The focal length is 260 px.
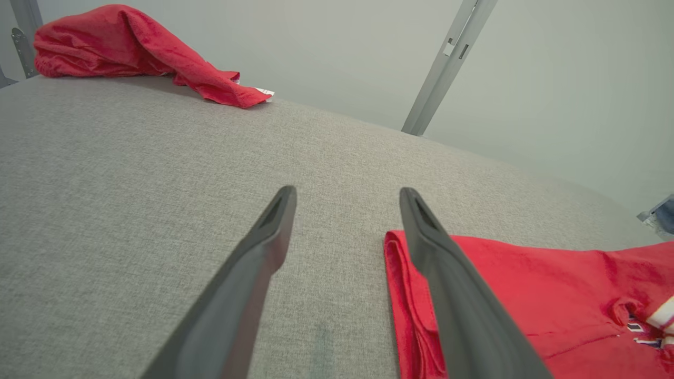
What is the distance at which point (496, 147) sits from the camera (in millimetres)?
788

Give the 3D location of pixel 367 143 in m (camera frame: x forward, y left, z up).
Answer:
(0.354, -0.043, 0.052)

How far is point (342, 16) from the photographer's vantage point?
22.83 inches

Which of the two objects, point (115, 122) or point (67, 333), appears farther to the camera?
point (115, 122)

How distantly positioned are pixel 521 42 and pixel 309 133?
62.4cm

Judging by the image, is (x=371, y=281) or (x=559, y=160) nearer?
(x=371, y=281)

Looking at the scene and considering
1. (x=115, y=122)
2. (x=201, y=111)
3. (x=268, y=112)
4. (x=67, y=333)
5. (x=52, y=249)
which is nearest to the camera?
(x=67, y=333)

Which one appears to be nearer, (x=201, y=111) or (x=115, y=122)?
(x=115, y=122)

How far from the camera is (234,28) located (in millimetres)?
597

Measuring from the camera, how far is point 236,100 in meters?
0.328

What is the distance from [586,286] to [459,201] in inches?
5.50

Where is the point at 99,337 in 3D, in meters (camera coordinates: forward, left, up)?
(0.127, 0.124, -0.082)

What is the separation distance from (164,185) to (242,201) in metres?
0.063

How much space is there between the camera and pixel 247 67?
0.651m

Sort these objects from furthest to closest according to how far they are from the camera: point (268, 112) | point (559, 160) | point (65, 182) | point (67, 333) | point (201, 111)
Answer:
1. point (559, 160)
2. point (268, 112)
3. point (201, 111)
4. point (65, 182)
5. point (67, 333)

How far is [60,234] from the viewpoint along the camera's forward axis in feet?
0.512

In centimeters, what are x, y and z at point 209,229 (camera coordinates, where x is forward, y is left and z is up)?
(18.7, 9.3, -3.6)

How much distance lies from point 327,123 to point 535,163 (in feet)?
2.609

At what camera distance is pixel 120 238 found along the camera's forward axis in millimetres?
165

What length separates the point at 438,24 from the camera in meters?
0.587

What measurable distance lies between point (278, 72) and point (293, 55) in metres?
0.059

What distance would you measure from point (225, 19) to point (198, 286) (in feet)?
2.094

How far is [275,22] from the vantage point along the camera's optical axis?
588 millimetres
